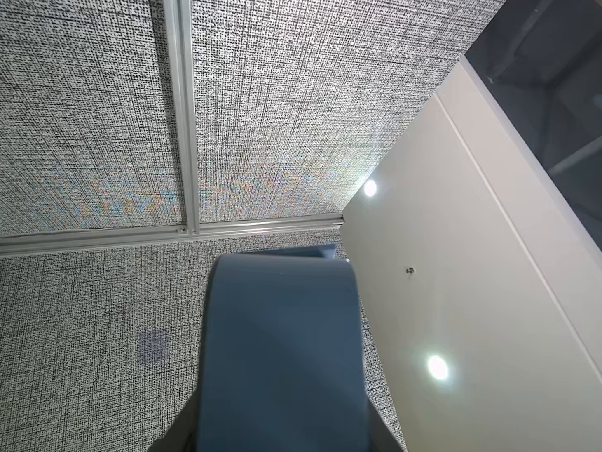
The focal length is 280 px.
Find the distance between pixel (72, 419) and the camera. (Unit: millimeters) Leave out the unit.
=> 518
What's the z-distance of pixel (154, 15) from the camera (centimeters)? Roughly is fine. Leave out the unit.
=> 33
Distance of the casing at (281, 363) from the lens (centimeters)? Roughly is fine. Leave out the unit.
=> 8
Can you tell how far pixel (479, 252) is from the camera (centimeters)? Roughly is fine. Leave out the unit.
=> 152
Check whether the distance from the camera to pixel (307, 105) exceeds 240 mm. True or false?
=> true
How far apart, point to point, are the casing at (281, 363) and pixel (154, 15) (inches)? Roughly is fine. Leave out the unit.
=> 16
